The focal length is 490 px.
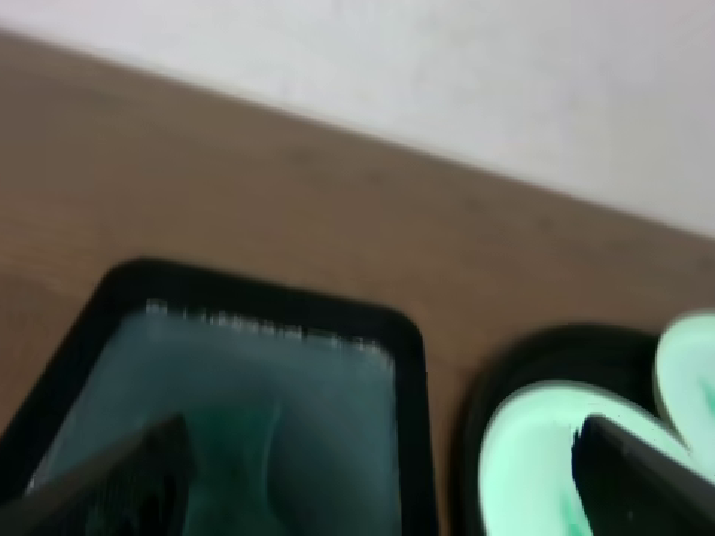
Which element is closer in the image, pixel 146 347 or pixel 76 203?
pixel 146 347

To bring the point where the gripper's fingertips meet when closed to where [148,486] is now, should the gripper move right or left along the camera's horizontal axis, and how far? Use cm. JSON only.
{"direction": "left", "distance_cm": 3.9}

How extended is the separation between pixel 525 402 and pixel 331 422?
0.423 ft

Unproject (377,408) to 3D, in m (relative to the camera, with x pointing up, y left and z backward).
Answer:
(-0.087, -0.013, -0.300)

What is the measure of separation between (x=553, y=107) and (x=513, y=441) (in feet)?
1.408

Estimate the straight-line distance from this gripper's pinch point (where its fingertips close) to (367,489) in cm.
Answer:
18.6

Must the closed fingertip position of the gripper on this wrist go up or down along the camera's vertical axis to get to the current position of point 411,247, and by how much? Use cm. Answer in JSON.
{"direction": "up", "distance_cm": 5.3}

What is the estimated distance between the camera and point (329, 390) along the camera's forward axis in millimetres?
300

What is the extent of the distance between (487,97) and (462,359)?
0.353 m

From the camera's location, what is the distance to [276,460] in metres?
0.259

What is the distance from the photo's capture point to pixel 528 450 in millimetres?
300

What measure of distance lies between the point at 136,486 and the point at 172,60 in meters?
0.588

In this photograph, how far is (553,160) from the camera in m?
0.611

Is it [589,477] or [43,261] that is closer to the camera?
[589,477]

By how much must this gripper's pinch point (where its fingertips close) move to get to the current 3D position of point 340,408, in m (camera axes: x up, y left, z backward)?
(-0.051, 0.014, -0.198)

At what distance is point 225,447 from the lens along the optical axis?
252mm

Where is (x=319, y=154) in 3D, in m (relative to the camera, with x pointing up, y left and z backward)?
(0.125, 0.041, -0.534)

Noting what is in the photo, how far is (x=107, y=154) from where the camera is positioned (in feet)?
1.414

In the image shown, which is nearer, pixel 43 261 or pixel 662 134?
pixel 43 261

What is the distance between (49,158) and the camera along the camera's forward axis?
15.93 inches

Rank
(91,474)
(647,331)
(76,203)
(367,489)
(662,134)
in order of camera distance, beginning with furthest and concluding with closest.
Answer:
(662,134), (647,331), (76,203), (367,489), (91,474)

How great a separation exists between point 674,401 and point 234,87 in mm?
550

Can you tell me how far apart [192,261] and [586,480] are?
1.048ft

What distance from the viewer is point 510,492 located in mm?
276

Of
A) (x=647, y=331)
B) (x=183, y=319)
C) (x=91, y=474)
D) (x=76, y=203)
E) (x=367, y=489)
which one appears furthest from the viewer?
(x=647, y=331)

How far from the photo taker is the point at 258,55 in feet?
1.827

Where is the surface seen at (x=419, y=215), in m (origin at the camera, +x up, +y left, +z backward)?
(0.054, -0.064, -0.496)
